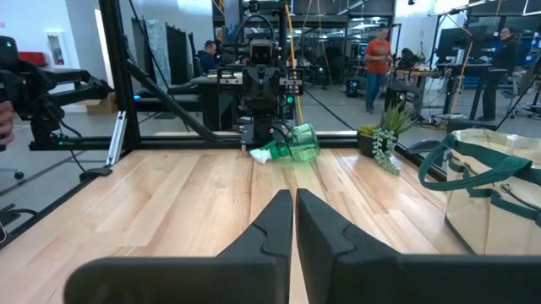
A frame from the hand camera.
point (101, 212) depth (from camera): 17.9 inches
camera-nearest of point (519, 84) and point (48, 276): point (48, 276)
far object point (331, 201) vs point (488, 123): point (488, 123)
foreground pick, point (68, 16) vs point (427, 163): point (427, 163)
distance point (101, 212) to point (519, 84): 264.5 inches
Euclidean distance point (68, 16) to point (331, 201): 251.6 inches
